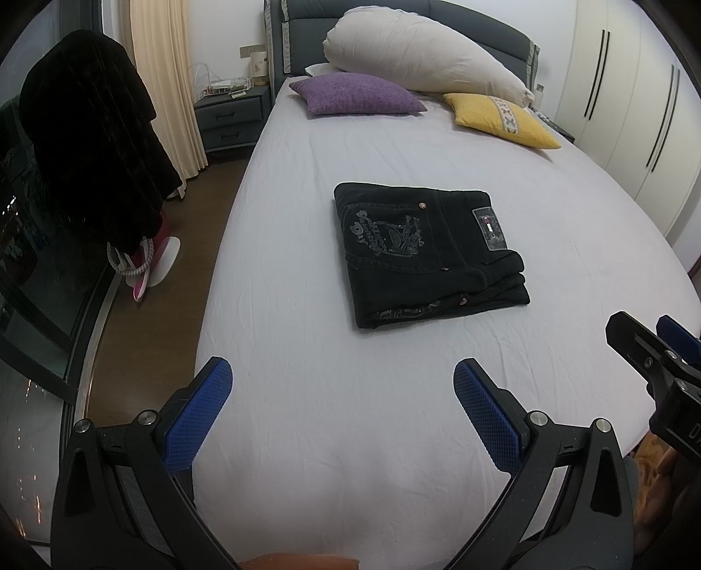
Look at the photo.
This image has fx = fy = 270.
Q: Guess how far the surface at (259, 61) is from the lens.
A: 55.6 in, roughly.
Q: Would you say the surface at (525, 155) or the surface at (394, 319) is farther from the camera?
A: I'd go with the surface at (525, 155).
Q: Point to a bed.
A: (307, 439)
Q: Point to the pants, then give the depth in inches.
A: (426, 254), 11.7 in
